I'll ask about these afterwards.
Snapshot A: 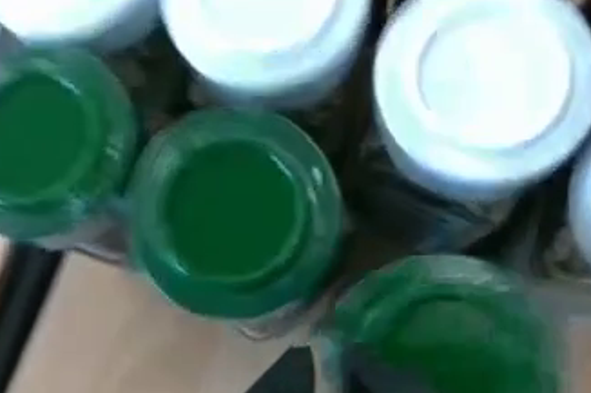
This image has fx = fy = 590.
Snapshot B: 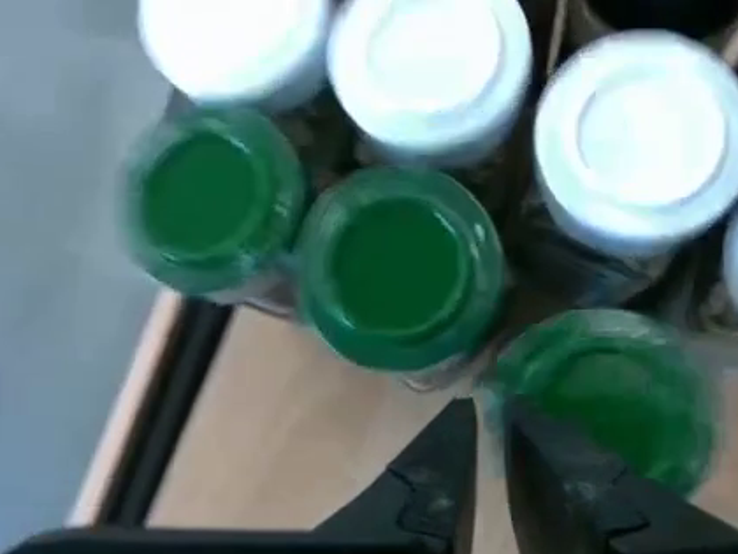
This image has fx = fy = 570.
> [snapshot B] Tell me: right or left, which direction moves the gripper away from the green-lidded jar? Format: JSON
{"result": "left"}
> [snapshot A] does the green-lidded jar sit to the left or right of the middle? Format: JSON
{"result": "right"}
